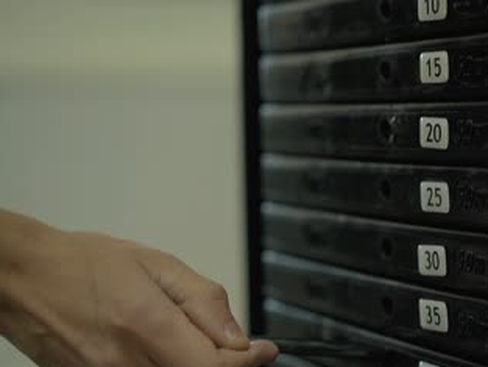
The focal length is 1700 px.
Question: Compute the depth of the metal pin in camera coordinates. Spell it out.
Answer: Seventy-four centimetres

